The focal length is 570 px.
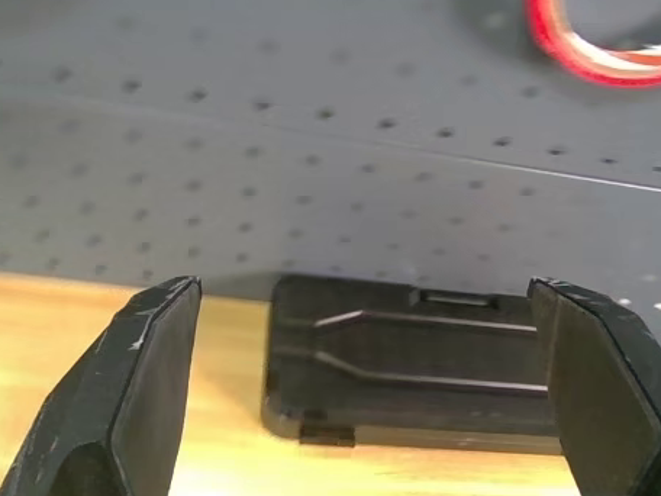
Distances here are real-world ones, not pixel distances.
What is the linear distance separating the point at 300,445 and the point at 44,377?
12.9 cm

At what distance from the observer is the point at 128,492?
0.079 metres

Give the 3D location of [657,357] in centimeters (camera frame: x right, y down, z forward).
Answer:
(5.2, 1.7, 9.1)

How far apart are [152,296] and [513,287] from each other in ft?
0.827

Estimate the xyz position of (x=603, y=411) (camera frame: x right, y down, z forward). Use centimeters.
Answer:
(4.5, 2.7, 9.3)

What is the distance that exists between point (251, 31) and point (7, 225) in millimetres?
159

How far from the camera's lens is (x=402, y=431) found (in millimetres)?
271

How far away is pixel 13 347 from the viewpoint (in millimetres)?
281

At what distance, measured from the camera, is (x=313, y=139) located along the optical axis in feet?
0.778

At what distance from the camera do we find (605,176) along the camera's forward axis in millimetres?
259

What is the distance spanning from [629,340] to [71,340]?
0.880ft

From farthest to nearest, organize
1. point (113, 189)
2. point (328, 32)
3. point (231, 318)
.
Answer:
point (231, 318), point (113, 189), point (328, 32)

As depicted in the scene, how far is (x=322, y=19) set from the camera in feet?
0.649

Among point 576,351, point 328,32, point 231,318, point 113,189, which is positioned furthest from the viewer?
point 231,318

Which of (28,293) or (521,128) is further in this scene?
(28,293)

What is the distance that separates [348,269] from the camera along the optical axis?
0.302 meters

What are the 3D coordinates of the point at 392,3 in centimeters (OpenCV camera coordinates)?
(2.1, -8.2, 19.4)

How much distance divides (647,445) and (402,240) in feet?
0.688

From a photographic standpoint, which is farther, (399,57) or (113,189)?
(113,189)

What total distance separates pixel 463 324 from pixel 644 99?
0.135 m

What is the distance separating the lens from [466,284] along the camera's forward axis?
1.040 ft

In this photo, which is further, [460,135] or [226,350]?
[226,350]

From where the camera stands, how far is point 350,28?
201 millimetres
